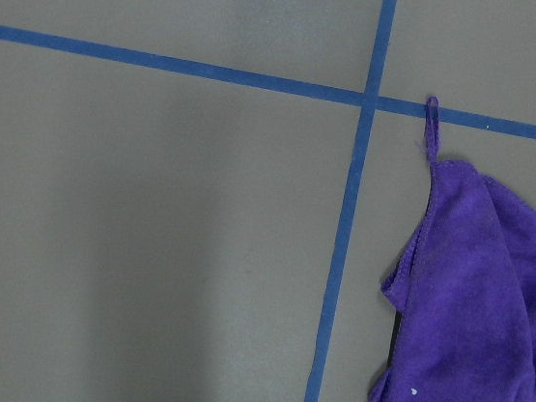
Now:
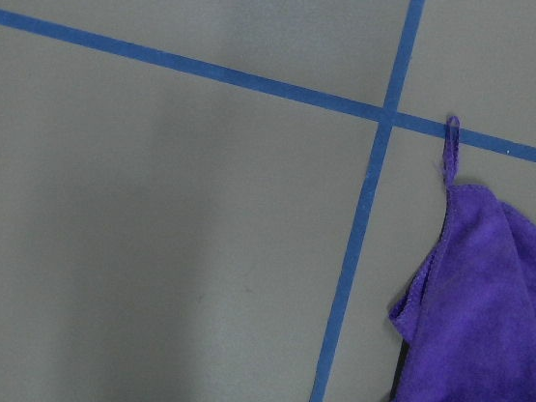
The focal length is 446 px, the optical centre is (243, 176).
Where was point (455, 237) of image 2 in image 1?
[439, 210]
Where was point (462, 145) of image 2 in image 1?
[442, 123]
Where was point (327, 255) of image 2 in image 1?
[320, 234]
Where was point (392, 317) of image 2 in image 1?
[384, 289]
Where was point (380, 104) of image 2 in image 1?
[362, 90]
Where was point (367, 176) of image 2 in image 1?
[353, 158]
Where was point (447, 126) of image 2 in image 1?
[427, 106]
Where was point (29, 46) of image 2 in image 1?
[33, 58]
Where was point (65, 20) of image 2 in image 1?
[64, 32]
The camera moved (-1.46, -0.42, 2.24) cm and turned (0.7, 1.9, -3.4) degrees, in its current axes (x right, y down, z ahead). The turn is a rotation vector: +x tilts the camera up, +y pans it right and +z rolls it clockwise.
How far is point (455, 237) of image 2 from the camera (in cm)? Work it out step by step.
Match in image 1: (439, 210)
Lens distortion: small
Corrected for the turn = (439, 210) rotated by (-0.7, -1.9, 3.4) degrees = (419, 226)
Disparity in x = 419 − 455 = -36 px
Pixels from centre = 419 − 243 = 176 px
Depth = (focal length × move right − pixels from centre × move ahead) / disparity = (446 × (-1.46) − 176 × 2.24) / (-36) = (-651.16 − 394.24) / (-36) = -1045.4 / (-36) = 29.0 cm
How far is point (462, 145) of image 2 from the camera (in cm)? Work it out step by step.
Match in image 1: (442, 123)
Lens distortion: small
Corrected for the turn = (442, 123) rotated by (-0.7, -1.9, 3.4) degrees = (427, 140)
Disparity in x = 427 − 462 = -35 px
Pixels from centre = 427 − 243 = 184 px
Depth = (focal length × move right − pixels from centre × move ahead) / disparity = (446 × (-1.46) − 184 × 2.24) / (-35) = (-651.16 − 412.16) / (-35) = -1063.32 / (-35) = 30.4 cm
